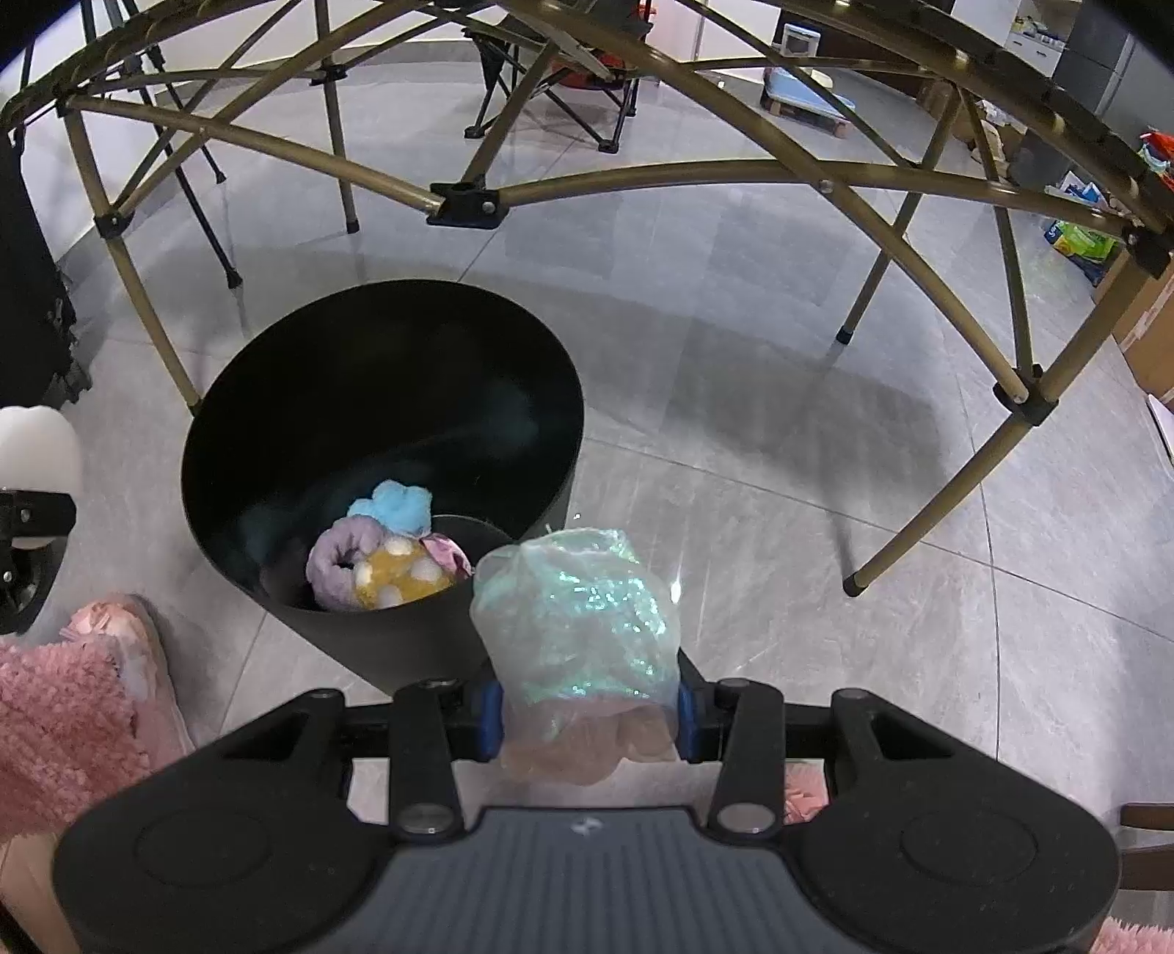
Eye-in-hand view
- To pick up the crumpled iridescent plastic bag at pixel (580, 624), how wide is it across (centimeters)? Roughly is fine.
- I'd estimate 4 centimeters.
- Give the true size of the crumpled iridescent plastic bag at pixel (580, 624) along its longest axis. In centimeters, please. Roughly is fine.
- Approximately 6 centimeters.
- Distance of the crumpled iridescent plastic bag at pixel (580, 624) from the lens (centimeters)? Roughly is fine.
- Close to 12 centimeters.
